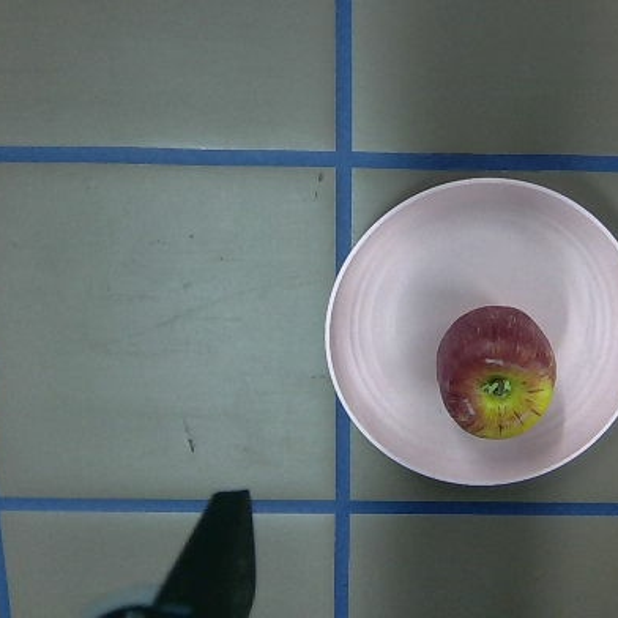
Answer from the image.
Which way must the apple move, left or right in the image, to line up with the gripper?
A: left B: right
Answer: A
Which way, right or left, should the plate at (410,319) be shifted to be centred horizontally in the image?
A: left B: right
Answer: A
